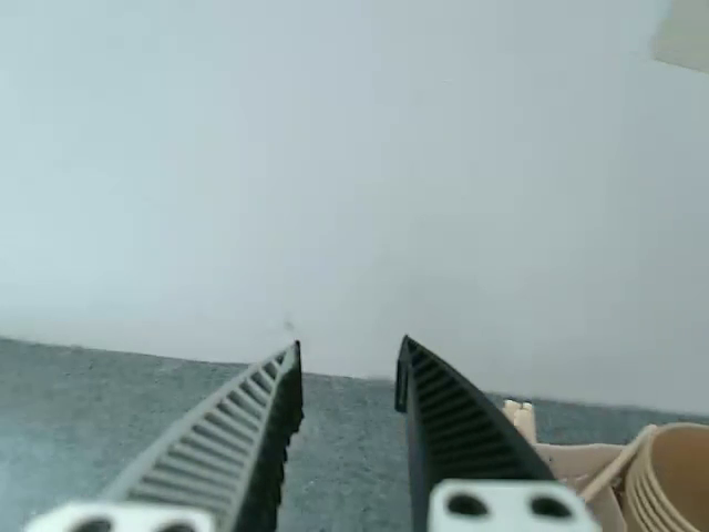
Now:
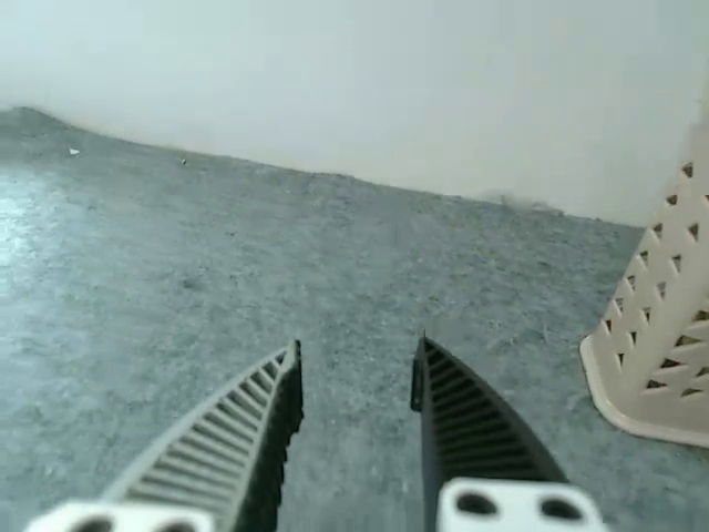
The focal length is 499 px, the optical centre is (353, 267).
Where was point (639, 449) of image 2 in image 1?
out of view
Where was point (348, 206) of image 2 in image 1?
hidden
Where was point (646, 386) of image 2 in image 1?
out of view
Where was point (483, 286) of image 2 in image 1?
[351, 488]
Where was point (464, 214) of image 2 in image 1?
[340, 393]
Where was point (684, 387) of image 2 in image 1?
out of view
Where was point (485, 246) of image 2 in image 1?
[356, 434]
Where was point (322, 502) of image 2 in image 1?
out of view
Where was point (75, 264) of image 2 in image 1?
out of view
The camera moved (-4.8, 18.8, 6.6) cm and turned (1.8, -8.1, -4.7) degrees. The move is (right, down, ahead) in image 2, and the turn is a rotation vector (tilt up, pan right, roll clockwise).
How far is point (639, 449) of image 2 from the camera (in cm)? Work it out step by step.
In image 1: out of view, so can't triangulate
Estimated depth ≈ 25.5 cm
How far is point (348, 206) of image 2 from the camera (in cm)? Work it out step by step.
In image 1: hidden, so can't triangulate
Estimated depth ≈ 41.5 cm
